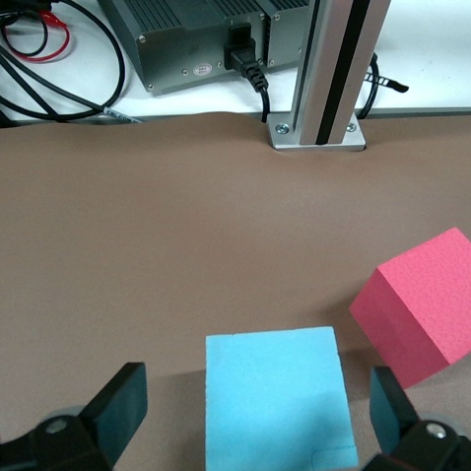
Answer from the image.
When swapping the light blue block @ [276, 399] and the pink block @ [436, 301], which object travels toward the right of the frame: the light blue block @ [276, 399] or the pink block @ [436, 301]? Answer: The light blue block
After a left-right flip of the image, is the light blue block @ [276, 399] to the right or left of the pink block @ [436, 301]? Answer: Right
Counting pixel rows from the top of the image, which of the pink block @ [436, 301] or the light blue block @ [276, 399] has the lower row index? Answer: The pink block
